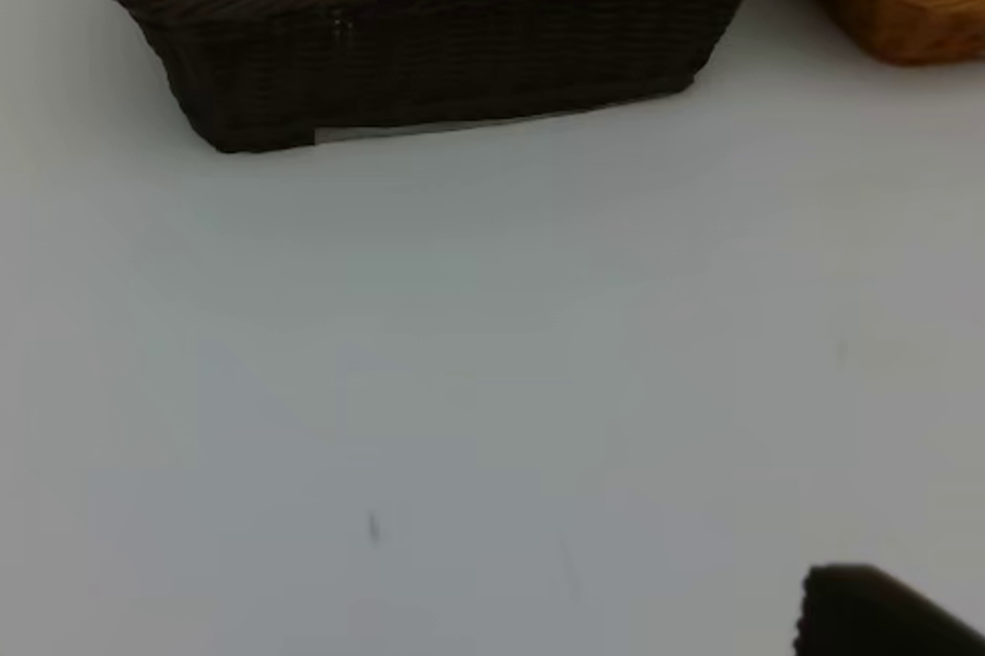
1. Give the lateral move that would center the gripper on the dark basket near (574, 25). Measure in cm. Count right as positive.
8.9
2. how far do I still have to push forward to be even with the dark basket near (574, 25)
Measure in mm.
412
